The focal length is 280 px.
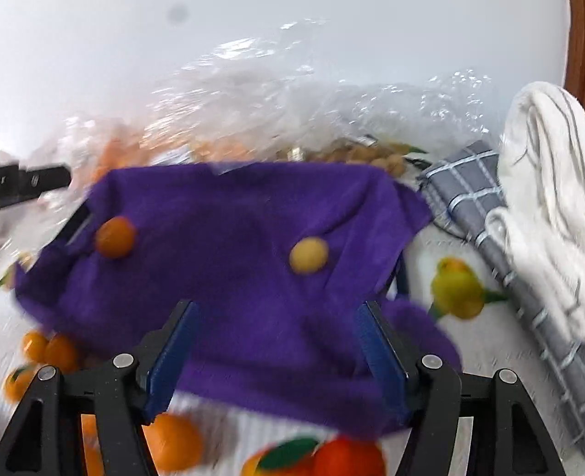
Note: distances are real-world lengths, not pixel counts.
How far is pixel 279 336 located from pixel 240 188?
162 millimetres

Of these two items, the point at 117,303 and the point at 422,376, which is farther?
the point at 117,303

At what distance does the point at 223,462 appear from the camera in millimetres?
126

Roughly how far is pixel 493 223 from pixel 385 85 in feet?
0.52

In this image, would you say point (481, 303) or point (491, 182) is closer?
point (481, 303)

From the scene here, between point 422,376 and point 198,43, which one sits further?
point 198,43

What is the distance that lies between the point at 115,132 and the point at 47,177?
8.90 inches

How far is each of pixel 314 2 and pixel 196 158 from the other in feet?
0.79

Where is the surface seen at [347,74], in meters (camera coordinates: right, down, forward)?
(0.072, -0.203, 0.308)

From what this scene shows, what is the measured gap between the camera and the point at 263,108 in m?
0.29

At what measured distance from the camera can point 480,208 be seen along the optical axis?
0.709 feet

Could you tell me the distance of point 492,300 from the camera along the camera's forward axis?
7.40 inches

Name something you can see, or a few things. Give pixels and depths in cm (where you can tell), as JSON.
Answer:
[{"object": "grey checked folded cloth", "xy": [466, 187], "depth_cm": 23.0}, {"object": "small round yellow fruit", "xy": [308, 255], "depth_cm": 20.4}, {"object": "white striped towel", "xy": [560, 212]}]

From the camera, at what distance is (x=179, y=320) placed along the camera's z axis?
0.283 ft

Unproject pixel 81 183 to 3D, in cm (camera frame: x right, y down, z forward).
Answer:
(-27.4, -7.0, 28.8)

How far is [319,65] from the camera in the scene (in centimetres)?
26.0

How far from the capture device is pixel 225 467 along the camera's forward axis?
123 mm

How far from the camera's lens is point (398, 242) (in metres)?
0.20
